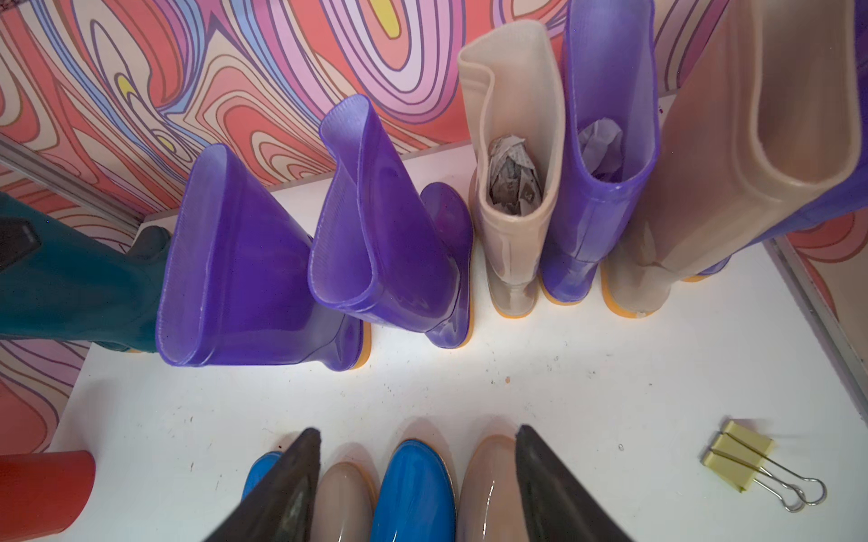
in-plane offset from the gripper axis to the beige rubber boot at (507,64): right 66 millimetres, then up 116 millimetres
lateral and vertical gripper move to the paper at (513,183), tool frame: right 80 millimetres, then up 33 millimetres
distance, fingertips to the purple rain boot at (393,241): 133 millimetres
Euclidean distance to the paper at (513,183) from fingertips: 223 millimetres
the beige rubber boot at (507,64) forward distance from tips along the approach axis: 211 millimetres
